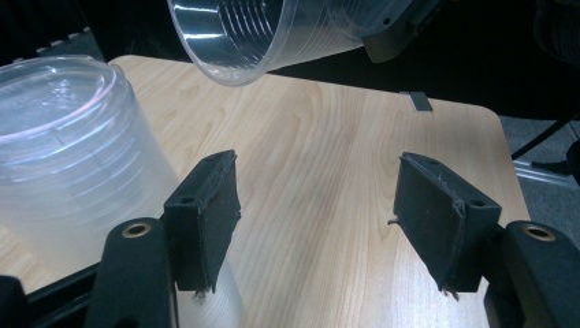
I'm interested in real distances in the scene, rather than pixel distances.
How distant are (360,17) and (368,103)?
0.297m

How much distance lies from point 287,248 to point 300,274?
0.025 metres

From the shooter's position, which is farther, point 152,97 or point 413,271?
point 152,97

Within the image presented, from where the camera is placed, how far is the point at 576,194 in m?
1.025

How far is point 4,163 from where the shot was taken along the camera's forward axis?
0.070 metres

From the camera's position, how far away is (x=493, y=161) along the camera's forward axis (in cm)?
32.2

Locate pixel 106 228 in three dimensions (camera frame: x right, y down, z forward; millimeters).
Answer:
(-59, 21, 94)

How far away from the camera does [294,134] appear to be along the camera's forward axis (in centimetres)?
35.7

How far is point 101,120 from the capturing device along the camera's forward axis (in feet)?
0.261

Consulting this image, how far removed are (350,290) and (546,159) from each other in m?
1.324

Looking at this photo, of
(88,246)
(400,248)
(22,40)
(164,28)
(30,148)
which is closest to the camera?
(30,148)

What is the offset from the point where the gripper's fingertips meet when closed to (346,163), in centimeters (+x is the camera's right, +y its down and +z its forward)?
(5.2, -0.9, 20.9)

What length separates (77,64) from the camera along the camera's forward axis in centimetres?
9.5

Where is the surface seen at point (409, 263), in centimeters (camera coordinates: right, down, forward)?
(9.7, 8.0, 23.9)

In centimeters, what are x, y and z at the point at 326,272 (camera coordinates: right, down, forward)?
(2.9, 8.6, 23.4)

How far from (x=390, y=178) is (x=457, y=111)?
0.168 meters

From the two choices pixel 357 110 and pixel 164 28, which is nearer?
pixel 357 110

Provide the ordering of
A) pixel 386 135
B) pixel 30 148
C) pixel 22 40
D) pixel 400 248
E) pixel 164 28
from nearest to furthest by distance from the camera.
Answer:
pixel 30 148
pixel 400 248
pixel 386 135
pixel 164 28
pixel 22 40

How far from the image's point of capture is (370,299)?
0.220m

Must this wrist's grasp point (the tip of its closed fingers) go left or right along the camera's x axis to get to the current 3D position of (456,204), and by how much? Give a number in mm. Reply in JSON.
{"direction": "right", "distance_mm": 25}

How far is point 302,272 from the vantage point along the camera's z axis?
23.5 centimetres

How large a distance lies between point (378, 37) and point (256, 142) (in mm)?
234

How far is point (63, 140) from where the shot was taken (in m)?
0.073

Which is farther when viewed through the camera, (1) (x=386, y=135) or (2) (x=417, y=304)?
(1) (x=386, y=135)

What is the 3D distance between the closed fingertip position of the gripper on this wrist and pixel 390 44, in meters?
0.075

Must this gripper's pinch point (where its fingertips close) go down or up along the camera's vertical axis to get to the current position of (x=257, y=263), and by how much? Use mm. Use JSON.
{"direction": "down", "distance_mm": 73}

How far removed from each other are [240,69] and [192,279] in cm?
7.3
